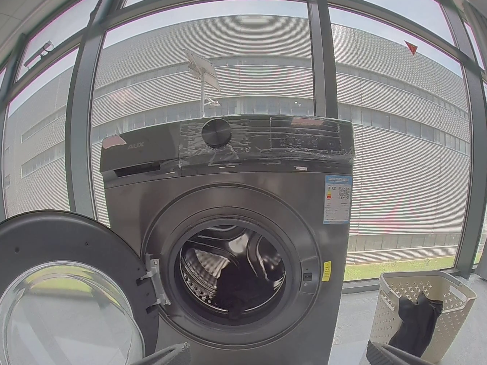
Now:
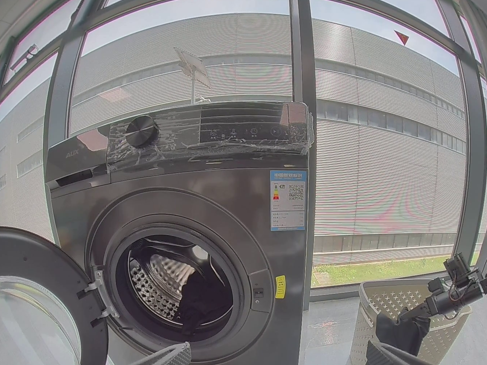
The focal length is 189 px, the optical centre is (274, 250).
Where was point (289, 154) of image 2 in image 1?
[341, 162]
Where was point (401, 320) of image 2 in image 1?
[419, 302]
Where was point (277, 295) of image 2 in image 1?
[323, 278]
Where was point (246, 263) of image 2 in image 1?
[300, 251]
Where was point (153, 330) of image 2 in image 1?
[202, 316]
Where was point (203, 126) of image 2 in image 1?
[273, 134]
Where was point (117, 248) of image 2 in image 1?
[181, 237]
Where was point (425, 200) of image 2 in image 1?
[432, 201]
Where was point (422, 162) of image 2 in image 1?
[429, 166]
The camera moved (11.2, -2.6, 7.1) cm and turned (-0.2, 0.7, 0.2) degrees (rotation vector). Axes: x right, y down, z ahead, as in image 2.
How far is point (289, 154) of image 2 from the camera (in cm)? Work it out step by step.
Match in image 1: (341, 162)
Lens distortion: too large to triangulate
Depth ~ 30.5 cm
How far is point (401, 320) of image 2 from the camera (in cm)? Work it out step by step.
Match in image 1: (419, 302)
Lens distortion: too large to triangulate
Depth ~ 41.1 cm
